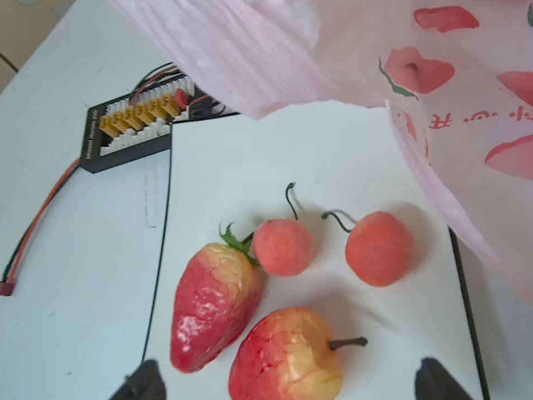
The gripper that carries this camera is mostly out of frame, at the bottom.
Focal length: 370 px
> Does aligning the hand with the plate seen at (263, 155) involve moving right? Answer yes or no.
No.
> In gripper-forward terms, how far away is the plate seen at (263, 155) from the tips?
21.9 centimetres.
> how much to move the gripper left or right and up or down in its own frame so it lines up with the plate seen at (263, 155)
1.8 centimetres left, 4.4 centimetres down.
